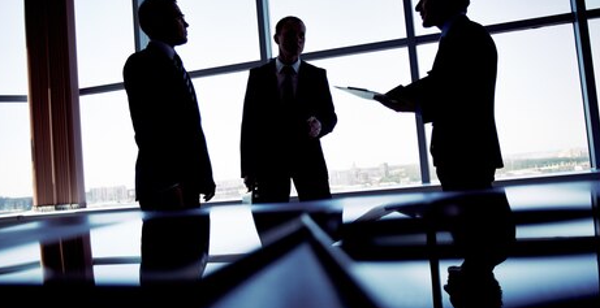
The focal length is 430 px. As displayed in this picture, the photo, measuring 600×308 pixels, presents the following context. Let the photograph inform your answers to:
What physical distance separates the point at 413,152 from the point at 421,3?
255 centimetres

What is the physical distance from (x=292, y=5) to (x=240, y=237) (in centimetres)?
450

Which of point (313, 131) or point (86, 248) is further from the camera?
point (313, 131)

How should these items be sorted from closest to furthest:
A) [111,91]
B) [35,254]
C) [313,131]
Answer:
[35,254] < [313,131] < [111,91]

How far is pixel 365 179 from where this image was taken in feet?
15.0

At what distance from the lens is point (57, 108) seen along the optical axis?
5.25 metres

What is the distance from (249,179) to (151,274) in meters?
1.97

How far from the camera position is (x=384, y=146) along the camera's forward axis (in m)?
4.34

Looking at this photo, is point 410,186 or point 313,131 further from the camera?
point 410,186

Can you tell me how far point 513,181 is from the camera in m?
3.79

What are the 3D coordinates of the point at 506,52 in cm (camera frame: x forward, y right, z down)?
(401, 198, -97)

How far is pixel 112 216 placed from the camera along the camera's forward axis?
0.95 meters

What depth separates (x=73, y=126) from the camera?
5.25 meters

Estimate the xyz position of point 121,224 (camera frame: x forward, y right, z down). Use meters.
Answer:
(0.70, -0.29, 0.11)

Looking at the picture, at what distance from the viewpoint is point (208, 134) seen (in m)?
4.80

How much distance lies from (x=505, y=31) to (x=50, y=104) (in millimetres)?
5198

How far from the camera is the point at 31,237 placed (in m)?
0.60

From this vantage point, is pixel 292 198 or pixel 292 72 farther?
pixel 292 198

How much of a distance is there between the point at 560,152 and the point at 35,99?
589cm

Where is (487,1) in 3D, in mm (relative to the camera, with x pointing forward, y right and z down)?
(4050, 1818, -1477)

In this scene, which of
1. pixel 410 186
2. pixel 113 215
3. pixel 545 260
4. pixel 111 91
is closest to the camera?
pixel 545 260

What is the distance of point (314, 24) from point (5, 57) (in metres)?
3.93

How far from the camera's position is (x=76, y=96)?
529 cm
